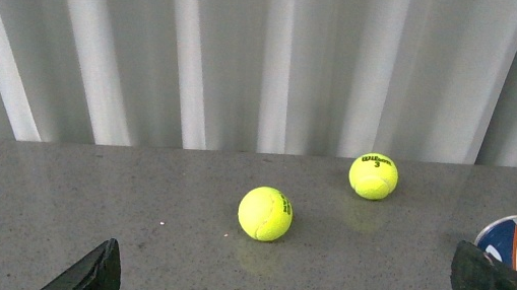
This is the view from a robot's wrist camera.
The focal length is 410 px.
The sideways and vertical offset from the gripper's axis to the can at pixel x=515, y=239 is 22 cm to the right and 15 cm down.
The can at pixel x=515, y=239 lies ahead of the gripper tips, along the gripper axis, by 19 cm.
